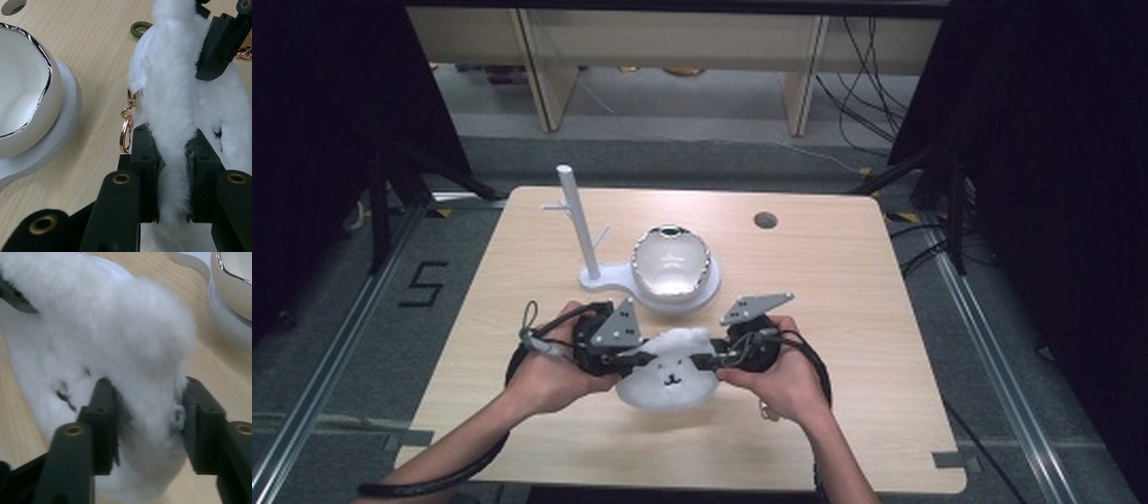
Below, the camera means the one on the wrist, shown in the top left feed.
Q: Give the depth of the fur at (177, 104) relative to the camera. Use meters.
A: about 0.098 meters
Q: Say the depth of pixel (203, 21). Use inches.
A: about 5.1 inches
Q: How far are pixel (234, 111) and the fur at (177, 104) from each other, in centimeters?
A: about 6.6 centimeters
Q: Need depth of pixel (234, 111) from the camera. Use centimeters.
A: about 14.2 centimeters
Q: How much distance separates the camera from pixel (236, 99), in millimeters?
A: about 143 millimeters
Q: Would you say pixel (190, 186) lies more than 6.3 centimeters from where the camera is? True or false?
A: true
